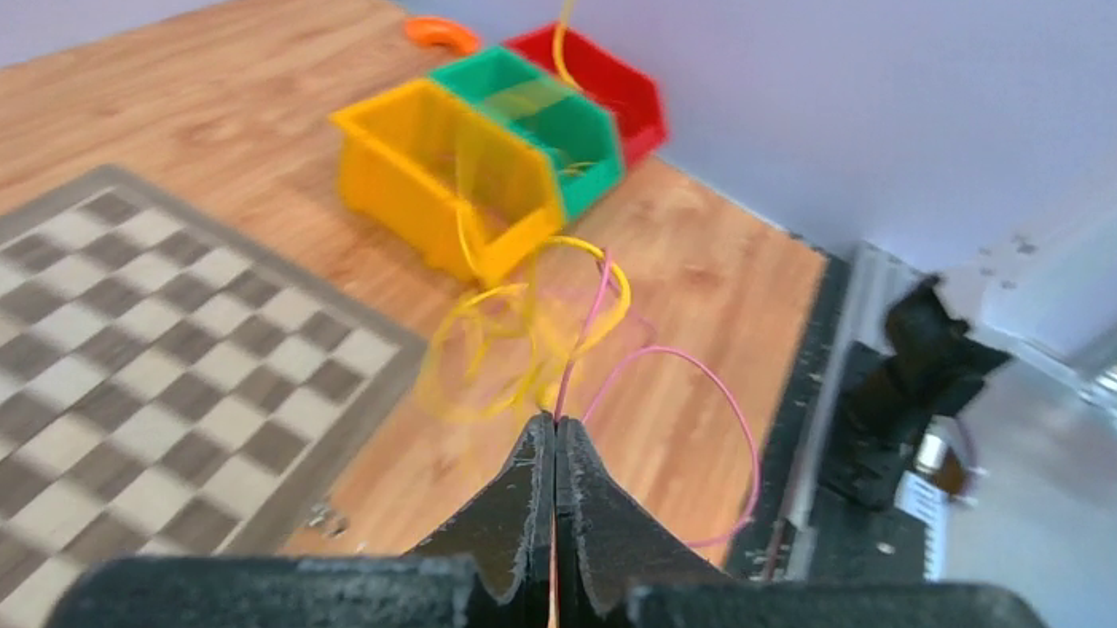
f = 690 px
<question>How far does the yellow plastic bin @ (423, 139) extend at its longest?</question>
<answer>19.2 cm</answer>
<question>How far off is the red plastic bin @ (615, 86) from whoever took this picture?</question>
<answer>78.3 cm</answer>
<question>Measure the red plastic bin @ (615, 86) to the yellow plastic bin @ (423, 139), straight line.</question>
<answer>25.6 cm</answer>
<question>Camera distance of the yellow plastic bin @ (423, 139)?</question>
<answer>64.7 cm</answer>
